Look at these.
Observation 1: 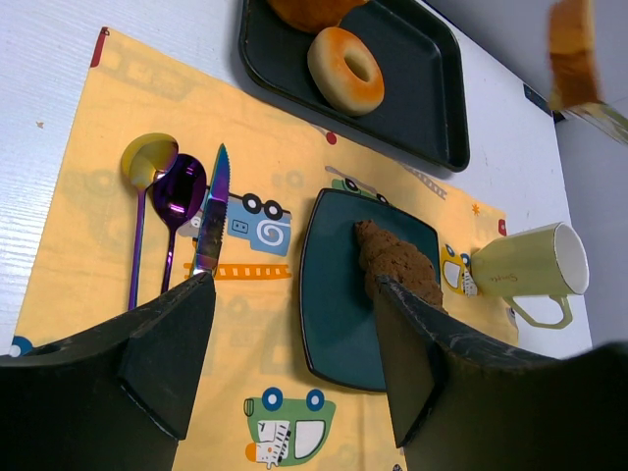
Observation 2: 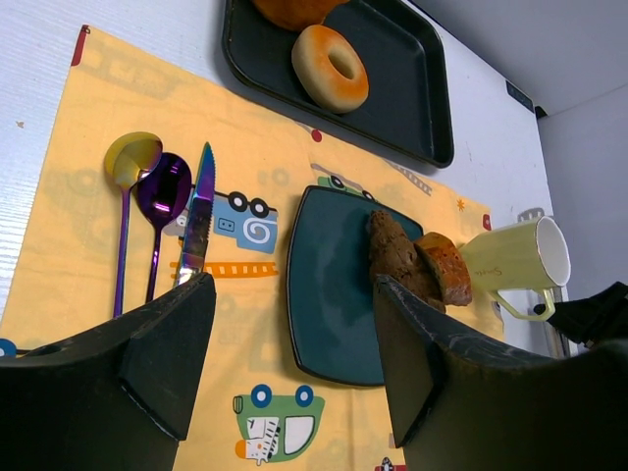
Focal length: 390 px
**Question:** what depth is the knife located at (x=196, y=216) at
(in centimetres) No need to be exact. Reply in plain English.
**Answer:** Roughly 31 centimeters.

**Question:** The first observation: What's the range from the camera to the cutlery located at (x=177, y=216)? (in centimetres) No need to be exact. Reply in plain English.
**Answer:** The depth is 29 centimeters.

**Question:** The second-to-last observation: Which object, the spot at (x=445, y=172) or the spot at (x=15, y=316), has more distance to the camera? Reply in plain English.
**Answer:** The spot at (x=445, y=172) is farther.

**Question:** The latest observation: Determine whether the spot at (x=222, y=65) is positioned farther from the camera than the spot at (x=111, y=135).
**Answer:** yes

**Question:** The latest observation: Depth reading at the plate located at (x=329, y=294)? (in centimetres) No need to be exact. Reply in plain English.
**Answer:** Depth: 36 centimeters.

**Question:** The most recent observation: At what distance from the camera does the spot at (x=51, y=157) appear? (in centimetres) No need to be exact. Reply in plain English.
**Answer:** Looks like 26 centimeters.

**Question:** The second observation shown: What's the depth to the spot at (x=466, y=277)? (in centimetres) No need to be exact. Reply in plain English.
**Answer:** Somewhere near 33 centimeters.

